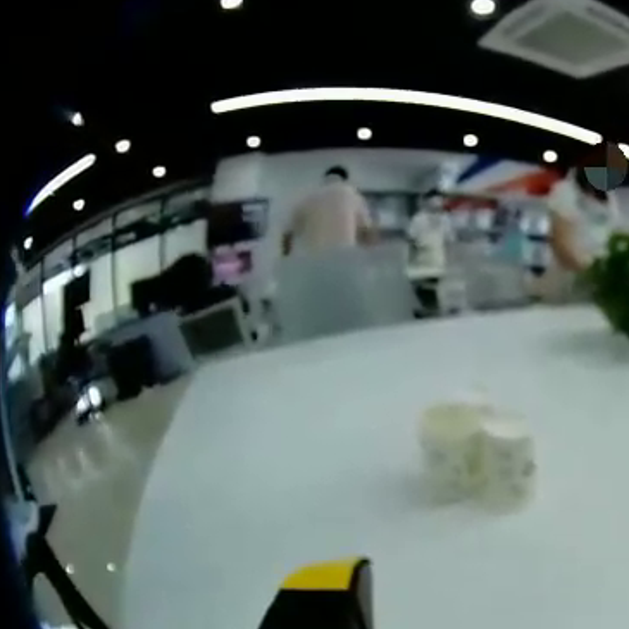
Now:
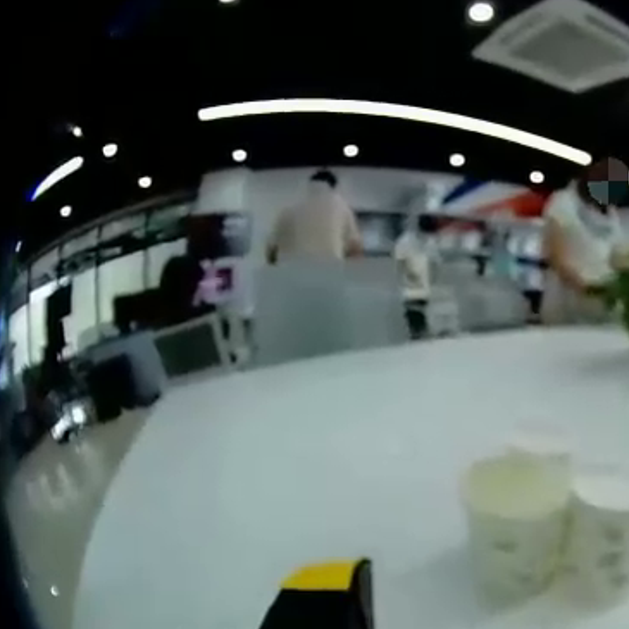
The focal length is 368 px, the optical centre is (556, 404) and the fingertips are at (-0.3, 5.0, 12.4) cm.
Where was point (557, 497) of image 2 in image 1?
[473, 429]
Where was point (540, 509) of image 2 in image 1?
[460, 435]
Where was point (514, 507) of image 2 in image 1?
[446, 434]
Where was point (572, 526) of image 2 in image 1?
[481, 448]
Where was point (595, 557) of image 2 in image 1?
[497, 471]
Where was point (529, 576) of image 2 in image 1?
[457, 482]
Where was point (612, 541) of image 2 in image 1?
[505, 460]
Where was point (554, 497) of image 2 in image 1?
[471, 429]
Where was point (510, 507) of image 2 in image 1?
[443, 434]
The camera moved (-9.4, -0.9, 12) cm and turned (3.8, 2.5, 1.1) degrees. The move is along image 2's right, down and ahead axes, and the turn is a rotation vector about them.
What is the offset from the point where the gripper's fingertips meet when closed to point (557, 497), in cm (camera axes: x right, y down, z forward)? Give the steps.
In image 1: (473, 429)
Lens distortion: small
Without the rotation = (473, 429) rotated by (-3.8, -2.5, -1.1) degrees = (456, 456)
Shift in x = 456 - 557 = -101 px
Pixels from centre = 456 - 556 = -100 px
Depth = (focal length × move right - pixels from centre × move ahead) / shift = (368 × (-9.4) - (-100) × 12) / (-101) = (-3459.2 - (-1200)) / (-101) = -2259.2 / (-101) = 22.4 cm
Right of the camera = (x - centre x) × depth / focal length = (557 - 556) × 22.4 / 368 = 0.1 cm
Down from the camera = (y - centre y) × depth / focal length = (497 - 404) × 22.4 / 368 = 5.7 cm
From the fingertips = (right, down, depth) - fingertips = (0.1, 5.7, 22.4) - (-0.3, 5.0, 12.4) = (0.4, 0.7, 10.0) cm
Would closing now pinch that exact spot? no
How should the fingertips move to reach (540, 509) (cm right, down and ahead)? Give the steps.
In image 1: (460, 435)
Lens distortion: small
Without the rotation = (460, 435) rotated by (-3.8, -2.5, -1.1) degrees = (443, 462)
Shift in x = 443 - 540 = -97 px
Pixels from centre = 443 - 556 = -113 px
Depth = (focal length × move right - pixels from centre × move ahead) / shift = (368 × (-9.4) - (-113) × 12) / (-97) = (-3459.2 - (-1356)) / (-97) = -2103.2 / (-97) = 21.7 cm
Right of the camera ≈ -1.0 cm
Down from the camera ≈ 6.3 cm
From the fingertips = (right, down, depth) - fingertips = (-1.0, 6.3, 21.7) - (-0.3, 5.0, 12.4) = (-0.7, 1.3, 9.3) cm
Would closing now pinch that exact spot? no
